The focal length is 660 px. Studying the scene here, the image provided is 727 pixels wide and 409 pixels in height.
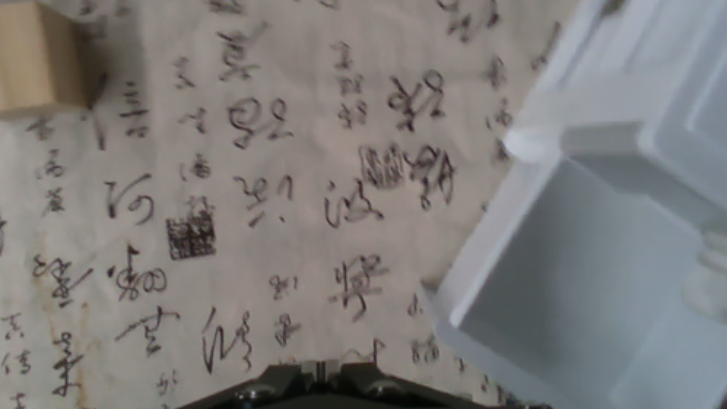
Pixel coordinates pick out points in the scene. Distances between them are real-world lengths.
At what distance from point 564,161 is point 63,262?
325mm

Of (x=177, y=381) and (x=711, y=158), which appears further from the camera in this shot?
(x=177, y=381)

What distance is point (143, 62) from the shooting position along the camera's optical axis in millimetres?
430

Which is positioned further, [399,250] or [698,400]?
[399,250]

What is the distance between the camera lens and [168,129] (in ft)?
1.427

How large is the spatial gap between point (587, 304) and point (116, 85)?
34.7cm

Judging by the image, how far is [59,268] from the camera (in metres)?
0.437

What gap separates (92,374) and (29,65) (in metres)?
0.209

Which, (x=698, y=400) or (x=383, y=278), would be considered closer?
(x=698, y=400)

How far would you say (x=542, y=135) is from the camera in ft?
1.271

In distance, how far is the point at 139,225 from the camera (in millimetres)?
438

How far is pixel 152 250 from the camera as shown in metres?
0.440

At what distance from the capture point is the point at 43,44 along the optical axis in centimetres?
37.0

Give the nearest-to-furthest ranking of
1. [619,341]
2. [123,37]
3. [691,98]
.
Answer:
1. [691,98]
2. [123,37]
3. [619,341]

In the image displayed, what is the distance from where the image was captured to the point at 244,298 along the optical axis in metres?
0.447

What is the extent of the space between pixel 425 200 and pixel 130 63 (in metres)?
0.217

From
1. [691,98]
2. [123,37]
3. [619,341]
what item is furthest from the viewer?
[619,341]

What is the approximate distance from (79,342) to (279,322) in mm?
136

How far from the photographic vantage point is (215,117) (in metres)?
0.436

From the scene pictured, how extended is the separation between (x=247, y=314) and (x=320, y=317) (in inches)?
1.96

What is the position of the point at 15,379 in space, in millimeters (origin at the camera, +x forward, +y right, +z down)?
(441, -236, 118)

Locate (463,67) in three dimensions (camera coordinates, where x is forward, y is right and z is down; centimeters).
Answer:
(44.4, 6.7, -9.2)

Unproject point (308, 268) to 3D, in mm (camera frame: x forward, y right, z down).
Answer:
(447, -37, 43)
